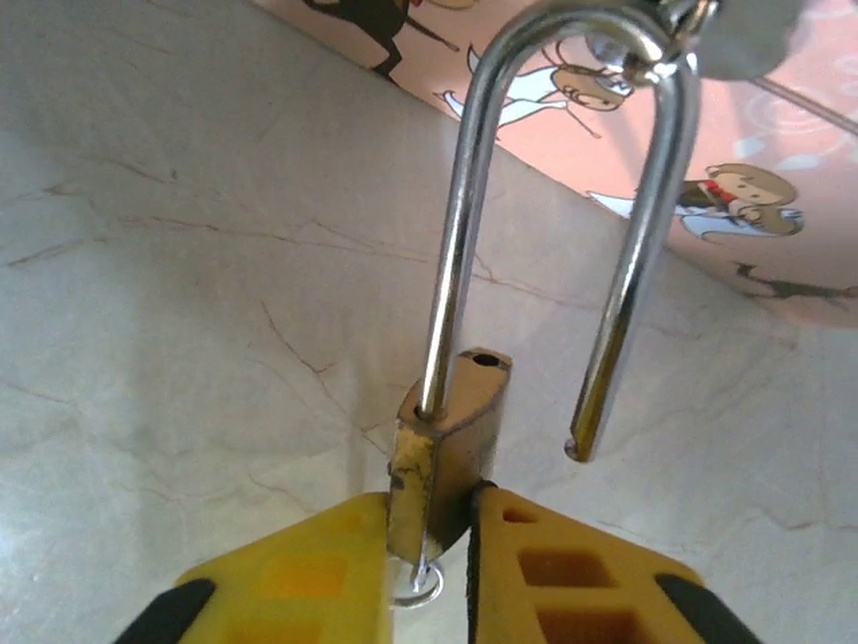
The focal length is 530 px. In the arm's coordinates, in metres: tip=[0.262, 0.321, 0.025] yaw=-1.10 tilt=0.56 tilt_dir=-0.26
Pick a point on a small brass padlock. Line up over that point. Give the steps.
Small brass padlock: at (449, 443)
Going straight down, the gripper lands at: (431, 522)
Gap right in the picture ≈ -0.004 m
Gap up in the picture ≈ 0.019 m
Picture right, in the arm's axes = (cos(yaw), sin(yaw)) = (cos(-1.10), sin(-1.10)) = (0.454, -0.891)
Picture up, in the arm's axes = (-sin(yaw), cos(yaw)) = (0.891, 0.454)
Move = gap right · picture right + gap up · picture up = -0.004 · (0.454, -0.891) + 0.019 · (0.891, 0.454) = (0.015, 0.012) m
Goal = tip + move = (0.262, 0.321) + (0.015, 0.012) = (0.277, 0.333) m
Distance to move = √(0.015² + 0.012²) = 0.019 m
Lined up before moving (within 0.02 m)? 0.019 < 0.02, so yes
